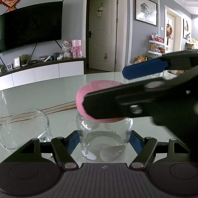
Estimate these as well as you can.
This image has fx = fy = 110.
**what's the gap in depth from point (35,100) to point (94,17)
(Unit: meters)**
Point (94,17) is farther by 1.80 meters.

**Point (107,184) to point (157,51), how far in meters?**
2.69 meters or so.

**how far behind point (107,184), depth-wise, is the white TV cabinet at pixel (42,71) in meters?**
My estimate is 1.57 meters.

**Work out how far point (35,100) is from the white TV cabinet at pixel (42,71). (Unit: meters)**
Approximately 1.38 meters.

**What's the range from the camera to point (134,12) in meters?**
About 1.89 meters.

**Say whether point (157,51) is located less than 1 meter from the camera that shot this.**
No

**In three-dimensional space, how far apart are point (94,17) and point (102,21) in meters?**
I'd say 0.25 meters.

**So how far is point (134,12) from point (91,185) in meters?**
Best guess: 2.77 meters.

